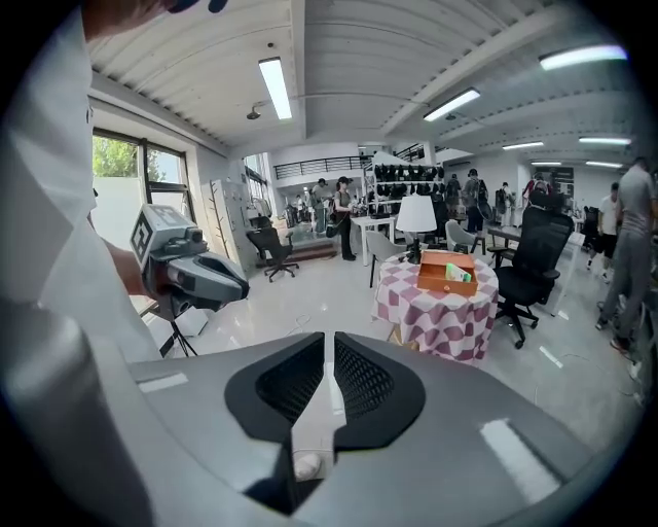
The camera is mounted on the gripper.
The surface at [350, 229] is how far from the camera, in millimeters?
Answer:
2991 millimeters
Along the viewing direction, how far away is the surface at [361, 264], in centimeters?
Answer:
273.3 centimeters
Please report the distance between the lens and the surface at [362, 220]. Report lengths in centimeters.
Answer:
268.3 centimeters
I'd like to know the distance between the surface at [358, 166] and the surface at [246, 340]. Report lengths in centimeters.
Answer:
532.7 centimeters
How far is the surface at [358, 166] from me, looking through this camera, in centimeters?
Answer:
457.1 centimeters
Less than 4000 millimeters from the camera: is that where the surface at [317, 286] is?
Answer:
yes
